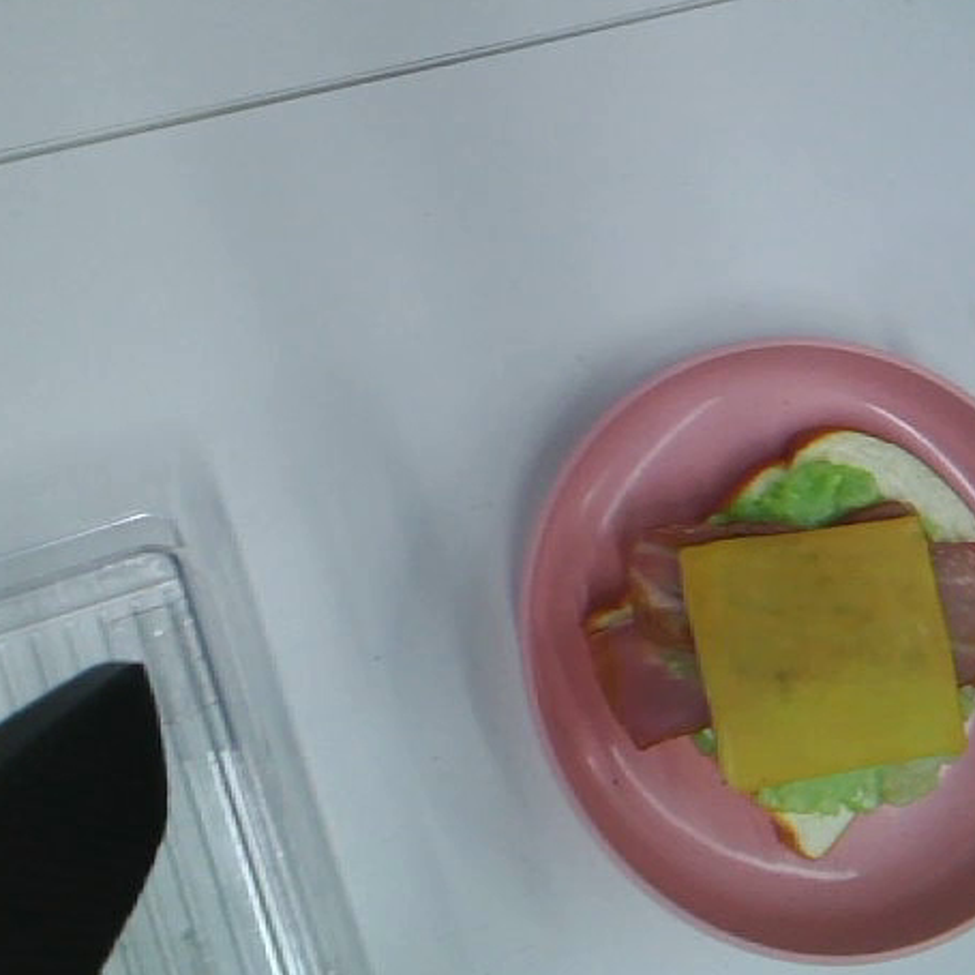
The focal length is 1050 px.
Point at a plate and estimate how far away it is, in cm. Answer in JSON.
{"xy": [918, 873], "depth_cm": 36.8}
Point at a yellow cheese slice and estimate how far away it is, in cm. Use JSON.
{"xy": [817, 626], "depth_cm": 35.3}
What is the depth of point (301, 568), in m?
0.37
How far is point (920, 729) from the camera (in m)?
0.35
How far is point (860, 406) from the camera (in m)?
0.39
